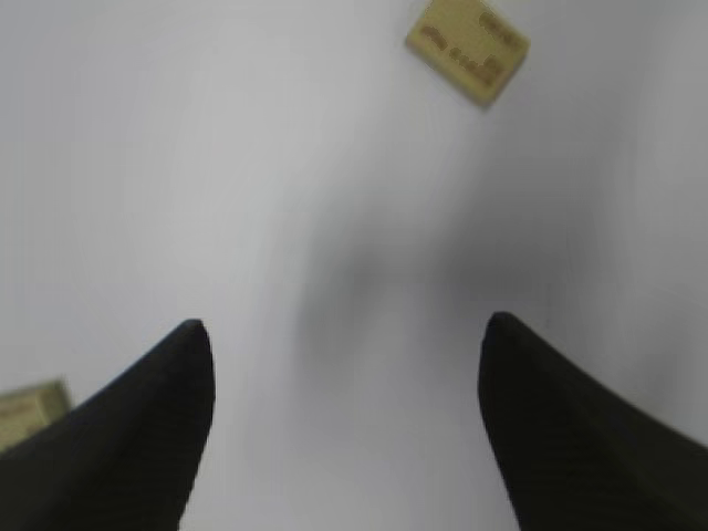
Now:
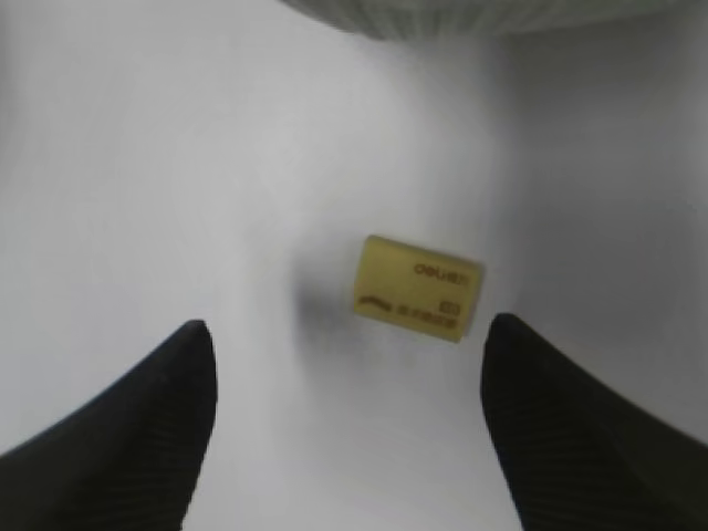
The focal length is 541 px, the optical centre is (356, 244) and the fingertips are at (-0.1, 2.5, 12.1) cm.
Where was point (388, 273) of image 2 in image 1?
[456, 12]
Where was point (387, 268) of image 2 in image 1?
[456, 8]
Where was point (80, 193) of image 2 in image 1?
out of view
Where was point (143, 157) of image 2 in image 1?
out of view
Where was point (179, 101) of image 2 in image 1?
out of view
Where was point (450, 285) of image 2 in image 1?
[501, 47]
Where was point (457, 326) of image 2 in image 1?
[492, 86]
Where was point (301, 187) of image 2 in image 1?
out of view
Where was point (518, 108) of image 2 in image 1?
out of view
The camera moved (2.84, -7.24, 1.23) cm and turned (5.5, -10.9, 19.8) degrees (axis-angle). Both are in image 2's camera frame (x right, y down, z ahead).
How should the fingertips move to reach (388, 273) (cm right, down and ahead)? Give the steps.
Same point in image 1: (456, 12)
Lens distortion: small
With the camera's turn undone = (456, 12) rotated by (-5.5, 10.9, -19.8) degrees = (481, 25)
Shift in y = 25 - 273 = -248 px
Pixels from centre = 25 - 244 = -219 px
Depth = (focal length * move down - pixels from centre * move ahead) / shift = (541 * (-7.24) - (-219) * 1.23) / (-248) = (-3916.84 - (-269.37)) / (-248) = -3647.47 / (-248) = 14.7 cm
Right of the camera = (x - centre x) * depth / focal length = (388 - 356) * 14.7 / 541 = 0.9 cm
Down from the camera = (y - centre y) * depth / focal length = (273 - 244) * 14.7 / 541 = 0.8 cm
From the fingertips = (right, down, depth) - fingertips = (0.9, 0.8, 14.7) - (-0.1, 2.5, 12.1) = (1.0, -1.7, 2.6) cm
Would closing now pinch that exact spot? no
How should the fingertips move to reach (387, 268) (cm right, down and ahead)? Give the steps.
Same point in image 1: (456, 8)
Lens distortion: small
With the camera's turn undone = (456, 8) rotated by (-5.5, 10.9, -19.8) degrees = (480, 22)
Shift in y = 22 - 268 = -246 px
Pixels from centre = 22 - 244 = -222 px
Depth = (focal length * move down - pixels from centre * move ahead) / shift = (541 * (-7.24) - (-222) * 1.23) / (-246) = (-3916.84 - (-273.06)) / (-246) = -3643.78 / (-246) = 14.8 cm
Right of the camera = (x - centre x) * depth / focal length = (387 - 356) * 14.8 / 541 = 0.8 cm
Down from the camera = (y - centre y) * depth / focal length = (268 - 244) * 14.8 / 541 = 0.7 cm
From the fingertips = (right, down, depth) - fingertips = (0.8, 0.7, 14.8) - (-0.1, 2.5, 12.1) = (0.9, -1.8, 2.7) cm
Would closing now pinch that exact spot? no
